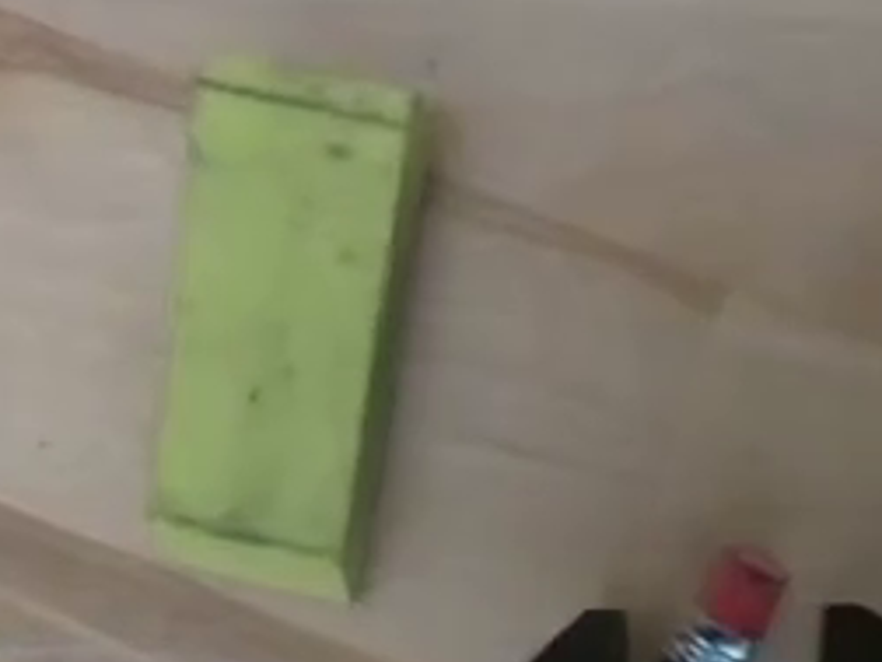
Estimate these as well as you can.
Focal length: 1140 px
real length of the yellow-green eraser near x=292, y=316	3.9 cm
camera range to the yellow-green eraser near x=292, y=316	8.6 cm
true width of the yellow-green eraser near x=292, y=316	1.7 cm
